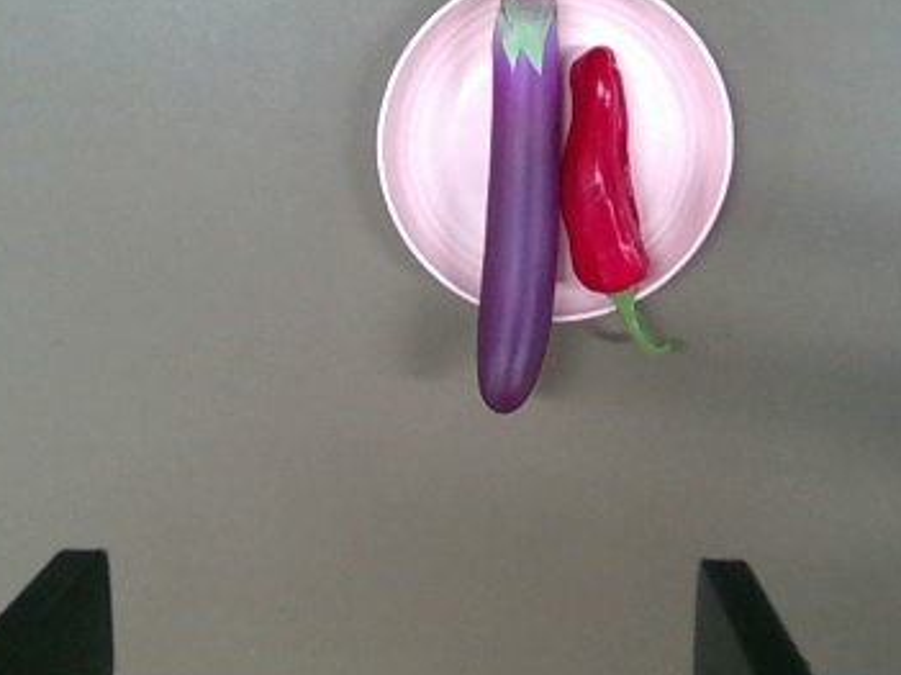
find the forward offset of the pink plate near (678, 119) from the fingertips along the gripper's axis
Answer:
41.3 cm.
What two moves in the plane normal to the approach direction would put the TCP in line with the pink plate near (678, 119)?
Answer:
13.0 cm right; 9.6 cm up.
